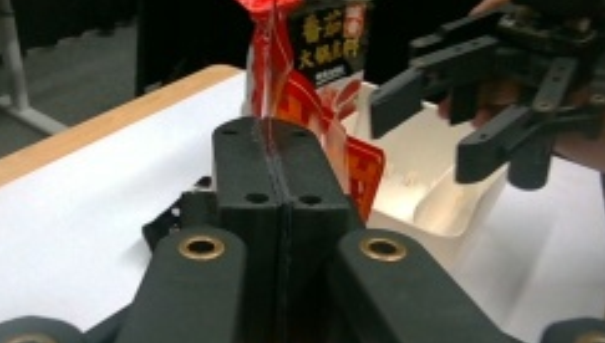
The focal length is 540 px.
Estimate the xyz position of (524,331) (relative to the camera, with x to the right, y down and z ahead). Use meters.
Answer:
(0.168, 0.124, 0.438)

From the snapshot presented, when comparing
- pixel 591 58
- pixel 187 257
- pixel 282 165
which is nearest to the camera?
pixel 187 257

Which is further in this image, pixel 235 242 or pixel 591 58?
pixel 591 58

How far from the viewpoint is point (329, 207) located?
0.278 feet

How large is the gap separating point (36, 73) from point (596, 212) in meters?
2.272

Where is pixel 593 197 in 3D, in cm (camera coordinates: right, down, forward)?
(30.5, 2.9, 62.1)

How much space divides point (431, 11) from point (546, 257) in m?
0.815

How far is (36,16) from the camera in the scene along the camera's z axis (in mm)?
2356

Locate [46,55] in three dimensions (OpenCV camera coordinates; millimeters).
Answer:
(-1214, -552, 2431)

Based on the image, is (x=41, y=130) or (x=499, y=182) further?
(x=41, y=130)

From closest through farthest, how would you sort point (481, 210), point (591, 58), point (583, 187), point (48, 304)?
point (591, 58), point (48, 304), point (481, 210), point (583, 187)

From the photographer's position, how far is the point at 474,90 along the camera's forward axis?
34.0 centimetres

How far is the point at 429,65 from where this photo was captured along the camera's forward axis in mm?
304

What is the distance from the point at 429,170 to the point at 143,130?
326 millimetres

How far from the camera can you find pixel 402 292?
6.7cm

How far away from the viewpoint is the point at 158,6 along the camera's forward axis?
1.615 meters

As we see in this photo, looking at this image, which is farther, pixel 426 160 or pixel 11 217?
pixel 426 160

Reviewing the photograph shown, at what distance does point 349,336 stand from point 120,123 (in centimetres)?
63.5

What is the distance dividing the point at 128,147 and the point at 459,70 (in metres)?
0.396

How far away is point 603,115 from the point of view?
26.6 cm

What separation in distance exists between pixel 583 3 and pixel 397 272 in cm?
27.2

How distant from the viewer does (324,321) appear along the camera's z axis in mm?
86

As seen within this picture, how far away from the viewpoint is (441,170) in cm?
56.2
